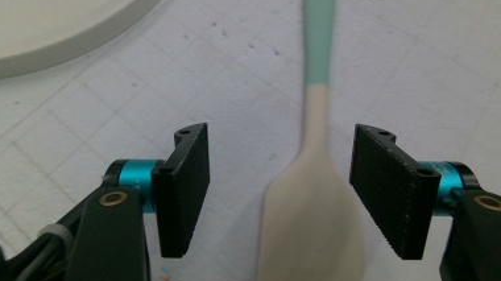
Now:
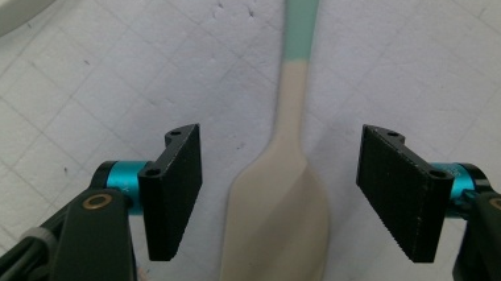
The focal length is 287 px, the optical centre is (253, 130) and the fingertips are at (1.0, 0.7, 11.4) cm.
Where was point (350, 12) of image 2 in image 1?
[355, 54]
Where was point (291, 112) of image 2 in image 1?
[316, 126]
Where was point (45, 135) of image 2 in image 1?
[87, 145]
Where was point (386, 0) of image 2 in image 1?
[383, 47]
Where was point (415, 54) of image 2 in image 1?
[412, 85]
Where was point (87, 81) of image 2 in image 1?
[133, 99]
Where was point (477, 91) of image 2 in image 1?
[468, 114]
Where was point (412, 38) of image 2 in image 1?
[407, 74]
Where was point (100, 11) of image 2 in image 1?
[151, 47]
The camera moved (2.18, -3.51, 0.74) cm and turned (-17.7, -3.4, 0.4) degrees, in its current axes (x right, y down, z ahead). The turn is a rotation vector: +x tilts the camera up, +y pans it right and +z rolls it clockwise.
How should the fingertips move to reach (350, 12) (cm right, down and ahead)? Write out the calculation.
In image 1: (355, 54)
Lens distortion: small
Without the rotation = (355, 54) rotated by (17.7, 3.4, -0.4) degrees = (391, -58)
Parallax in y = -58 − 12 = -70 px
Pixels from centre = -58 − 130 = -188 px
Depth = (focal length × move down − pixels from centre × move ahead) / parallax = (287 × (-3.51) − (-188) × 0.74) / (-70) = (-1007.37 − (-139.12)) / (-70) = -868.25 / (-70) = 12.4 cm
Right of the camera = (x − centre x) × depth / focal length = (350 − 253) × 12.4 / 287 = 4.2 cm
Down from the camera = (y − centre y) × depth / focal length = (12 − 130) × 12.4 / 287 = -5.1 cm
From the fingertips = (right, down, depth) − fingertips = (4.2, -5.1, 12.4) − (1.0, 0.7, 11.4) = (3.2, -5.8, 1.0) cm
Between the fingers? no
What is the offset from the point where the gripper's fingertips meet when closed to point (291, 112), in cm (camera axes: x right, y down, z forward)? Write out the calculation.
In image 1: (316, 126)
Lens distortion: small
Without the rotation = (316, 126) rotated by (17.7, 3.4, -0.4) degrees = (338, 33)
Parallax in y = 33 − 112 = -79 px
Pixels from centre = 33 − 130 = -97 px
Depth = (focal length × move down − pixels from centre × move ahead) / parallax = (287 × (-3.51) − (-97) × 0.74) / (-79) = (-1007.37 − (-71.78)) / (-79) = -935.59 / (-79) = 11.8 cm
Right of the camera = (x − centre x) × depth / focal length = (291 − 253) × 11.8 / 287 = 1.6 cm
Down from the camera = (y − centre y) × depth / focal length = (112 − 130) × 11.8 / 287 = -0.7 cm
From the fingertips = (right, down, depth) − fingertips = (1.6, -0.7, 11.8) − (1.0, 0.7, 11.4) = (0.6, -1.4, 0.4) cm
Between the fingers? maybe
